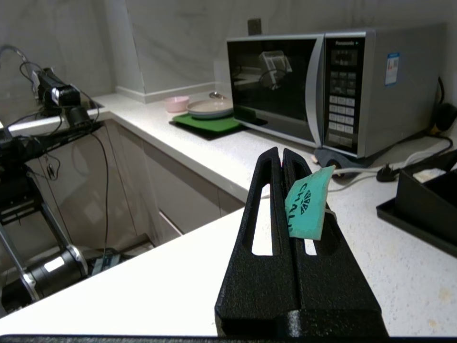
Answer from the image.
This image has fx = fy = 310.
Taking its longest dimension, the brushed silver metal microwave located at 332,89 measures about 0.561 m.
